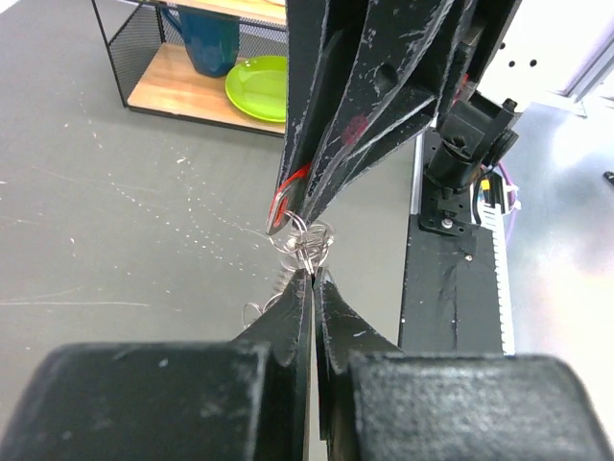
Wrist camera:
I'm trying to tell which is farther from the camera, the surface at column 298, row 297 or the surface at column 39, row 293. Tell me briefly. Looks like the surface at column 39, row 293.
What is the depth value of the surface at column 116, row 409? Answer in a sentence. That's 3.1 cm.
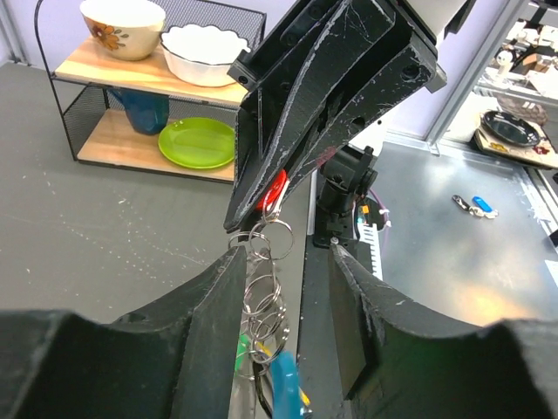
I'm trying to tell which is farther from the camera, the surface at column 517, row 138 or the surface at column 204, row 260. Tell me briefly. Looks like the surface at column 517, row 138.
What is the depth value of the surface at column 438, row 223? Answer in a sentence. That's 66.5 cm.
